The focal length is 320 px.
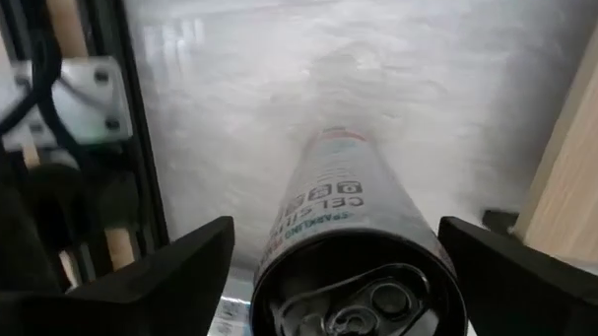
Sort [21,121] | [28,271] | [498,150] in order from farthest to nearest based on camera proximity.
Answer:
[498,150], [21,121], [28,271]

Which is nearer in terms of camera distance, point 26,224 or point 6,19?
point 26,224

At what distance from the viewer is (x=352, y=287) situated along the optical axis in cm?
8.0

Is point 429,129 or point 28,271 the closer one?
point 28,271

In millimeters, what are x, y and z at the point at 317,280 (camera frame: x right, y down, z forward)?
(5, 29, 81)

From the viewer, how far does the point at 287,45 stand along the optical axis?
211mm

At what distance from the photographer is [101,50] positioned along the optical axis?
7.99 inches

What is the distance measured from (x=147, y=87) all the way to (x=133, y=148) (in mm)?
45

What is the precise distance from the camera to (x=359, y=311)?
0.259ft

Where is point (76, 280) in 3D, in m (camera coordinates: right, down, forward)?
(-0.179, 0.091, 0.256)

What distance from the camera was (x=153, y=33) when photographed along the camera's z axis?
0.216m

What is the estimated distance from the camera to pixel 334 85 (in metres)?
0.215

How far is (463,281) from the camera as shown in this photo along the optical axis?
0.294 feet

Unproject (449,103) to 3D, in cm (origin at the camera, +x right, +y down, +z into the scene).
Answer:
(10.1, -4.3, 21.1)

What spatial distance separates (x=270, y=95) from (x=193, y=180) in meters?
0.088

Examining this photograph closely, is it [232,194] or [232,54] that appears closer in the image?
[232,54]

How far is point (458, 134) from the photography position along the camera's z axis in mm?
216

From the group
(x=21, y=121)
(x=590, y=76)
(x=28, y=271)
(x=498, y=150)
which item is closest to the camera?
(x=28, y=271)

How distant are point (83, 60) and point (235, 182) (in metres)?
0.125

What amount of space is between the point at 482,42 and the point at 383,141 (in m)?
0.086

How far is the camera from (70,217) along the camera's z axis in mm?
172

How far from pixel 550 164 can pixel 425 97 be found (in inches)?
3.20

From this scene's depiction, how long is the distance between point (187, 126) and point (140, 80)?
1.76 inches
